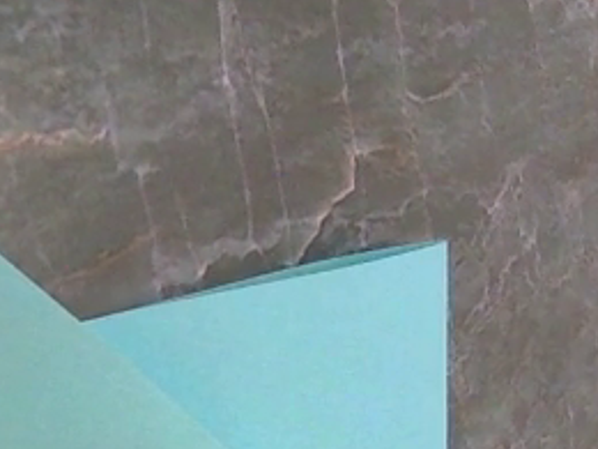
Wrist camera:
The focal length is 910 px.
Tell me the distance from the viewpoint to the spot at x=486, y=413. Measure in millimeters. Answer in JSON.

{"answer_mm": 150}

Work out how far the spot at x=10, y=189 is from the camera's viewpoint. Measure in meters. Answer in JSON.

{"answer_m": 0.076}

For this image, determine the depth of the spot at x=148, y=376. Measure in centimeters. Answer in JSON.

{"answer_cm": 8.7}

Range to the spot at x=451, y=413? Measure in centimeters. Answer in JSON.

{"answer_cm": 14.0}

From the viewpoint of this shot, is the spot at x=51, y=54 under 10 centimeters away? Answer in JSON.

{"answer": true}

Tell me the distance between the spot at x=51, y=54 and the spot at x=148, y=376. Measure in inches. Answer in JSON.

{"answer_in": 1.2}

